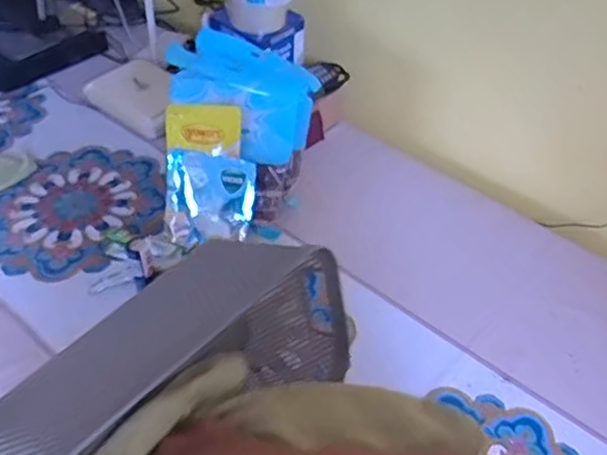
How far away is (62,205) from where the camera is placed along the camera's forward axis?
3.228ft

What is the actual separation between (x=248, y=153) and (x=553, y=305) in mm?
466

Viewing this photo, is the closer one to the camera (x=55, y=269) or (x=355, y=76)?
(x=55, y=269)

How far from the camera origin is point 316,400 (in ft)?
1.633

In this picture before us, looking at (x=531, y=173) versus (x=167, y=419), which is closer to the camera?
(x=167, y=419)

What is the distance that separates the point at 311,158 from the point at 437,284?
1.113 ft

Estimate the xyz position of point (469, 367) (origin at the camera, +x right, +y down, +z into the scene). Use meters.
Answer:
(0.210, 0.176, 0.771)

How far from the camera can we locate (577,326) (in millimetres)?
801

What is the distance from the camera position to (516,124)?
96.1 centimetres

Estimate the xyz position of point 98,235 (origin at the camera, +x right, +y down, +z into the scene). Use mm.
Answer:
(-287, 10, 935)

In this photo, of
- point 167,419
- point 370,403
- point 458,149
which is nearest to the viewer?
point 167,419

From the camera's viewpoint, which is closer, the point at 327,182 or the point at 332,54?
the point at 327,182

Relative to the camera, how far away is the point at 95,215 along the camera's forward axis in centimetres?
96.5

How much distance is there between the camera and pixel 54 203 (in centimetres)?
98.5

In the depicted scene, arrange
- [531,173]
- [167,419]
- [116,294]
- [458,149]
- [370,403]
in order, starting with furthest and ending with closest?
[458,149] → [531,173] → [116,294] → [370,403] → [167,419]

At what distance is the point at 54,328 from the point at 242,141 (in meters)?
0.329

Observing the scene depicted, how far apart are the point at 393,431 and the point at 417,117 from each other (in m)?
0.755

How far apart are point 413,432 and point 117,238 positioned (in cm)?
57.3

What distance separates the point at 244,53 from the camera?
2.885 feet

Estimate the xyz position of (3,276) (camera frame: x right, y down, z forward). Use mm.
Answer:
(-389, 62, 885)

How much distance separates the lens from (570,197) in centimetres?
96.2

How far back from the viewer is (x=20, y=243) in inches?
36.56

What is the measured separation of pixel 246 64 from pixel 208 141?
4.60 inches
